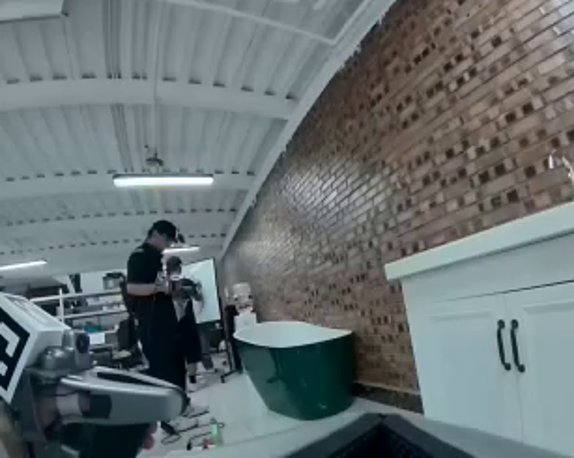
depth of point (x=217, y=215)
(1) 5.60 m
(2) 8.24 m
1
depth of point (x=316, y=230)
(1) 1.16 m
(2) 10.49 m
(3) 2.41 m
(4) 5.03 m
3
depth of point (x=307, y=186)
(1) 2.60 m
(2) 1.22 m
1
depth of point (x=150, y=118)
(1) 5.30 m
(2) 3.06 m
2
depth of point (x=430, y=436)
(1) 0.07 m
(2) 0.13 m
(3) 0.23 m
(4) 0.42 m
1
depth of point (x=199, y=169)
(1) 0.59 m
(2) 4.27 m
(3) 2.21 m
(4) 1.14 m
2
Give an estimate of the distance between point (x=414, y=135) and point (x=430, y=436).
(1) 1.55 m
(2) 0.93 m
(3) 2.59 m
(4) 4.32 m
1
